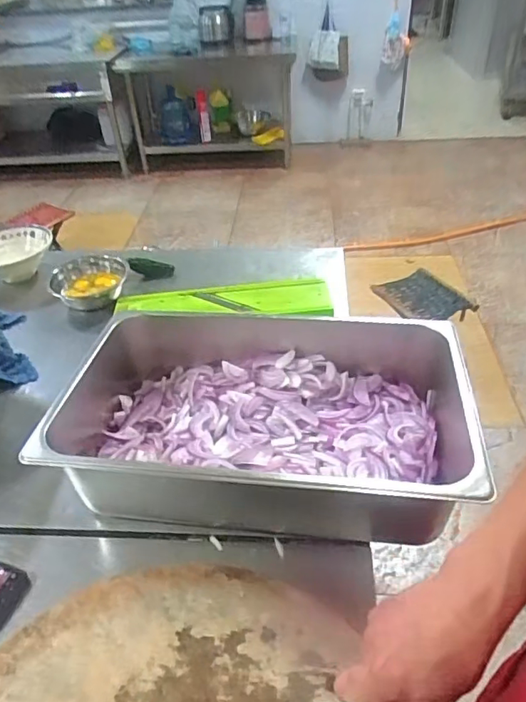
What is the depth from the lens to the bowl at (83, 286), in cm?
116.4
